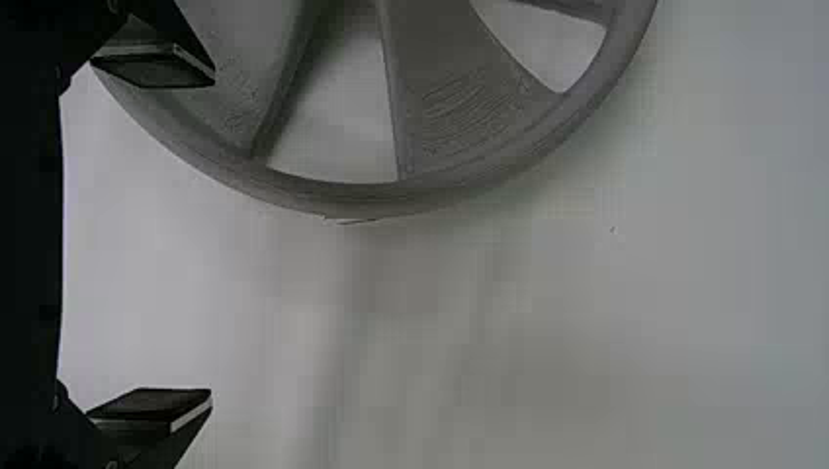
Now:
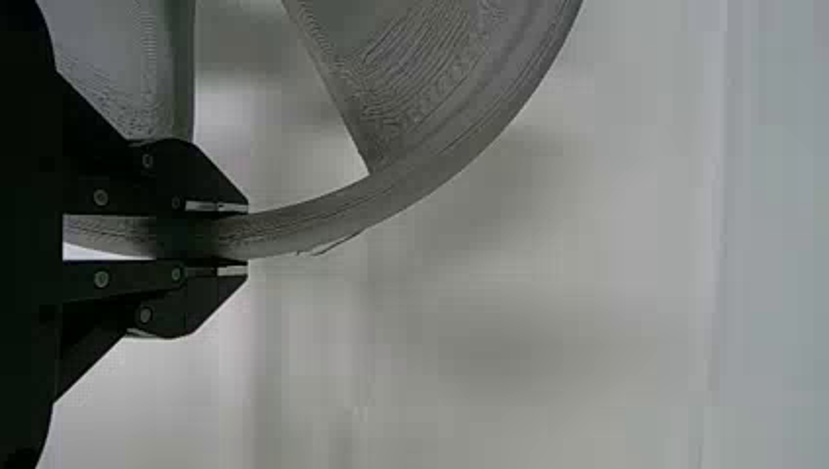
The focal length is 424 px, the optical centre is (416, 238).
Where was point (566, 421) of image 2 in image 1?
out of view
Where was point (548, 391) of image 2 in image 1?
out of view
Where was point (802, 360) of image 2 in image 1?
out of view
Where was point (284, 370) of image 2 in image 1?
[350, 414]
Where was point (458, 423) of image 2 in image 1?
out of view
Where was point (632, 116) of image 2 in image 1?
out of view
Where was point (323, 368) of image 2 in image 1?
[393, 424]
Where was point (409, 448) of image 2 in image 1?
out of view
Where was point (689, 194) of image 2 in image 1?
out of view
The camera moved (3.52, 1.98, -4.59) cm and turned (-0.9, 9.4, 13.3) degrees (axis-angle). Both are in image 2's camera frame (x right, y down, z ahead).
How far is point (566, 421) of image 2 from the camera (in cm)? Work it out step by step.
In image 1: out of view, so can't triangulate
Depth ≈ 31.8 cm
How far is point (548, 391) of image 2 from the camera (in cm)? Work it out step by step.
In image 1: out of view, so can't triangulate
Depth ≈ 31.5 cm
